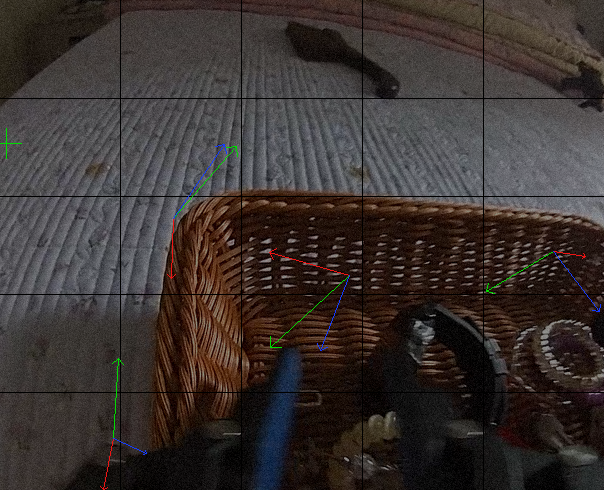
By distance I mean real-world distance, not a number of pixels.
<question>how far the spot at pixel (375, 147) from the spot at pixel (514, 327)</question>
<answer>About 22.6 centimetres.</answer>
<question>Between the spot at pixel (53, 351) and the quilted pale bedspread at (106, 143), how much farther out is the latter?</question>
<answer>About 13.8 centimetres.</answer>
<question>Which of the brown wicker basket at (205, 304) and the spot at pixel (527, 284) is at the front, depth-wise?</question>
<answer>The brown wicker basket at (205, 304).</answer>
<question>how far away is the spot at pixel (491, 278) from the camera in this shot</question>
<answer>About 21.8 centimetres.</answer>
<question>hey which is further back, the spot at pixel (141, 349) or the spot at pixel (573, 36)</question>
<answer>The spot at pixel (573, 36).</answer>
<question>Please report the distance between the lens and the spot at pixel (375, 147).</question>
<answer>About 36.5 centimetres.</answer>
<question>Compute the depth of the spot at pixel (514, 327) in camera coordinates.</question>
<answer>About 20.4 centimetres.</answer>
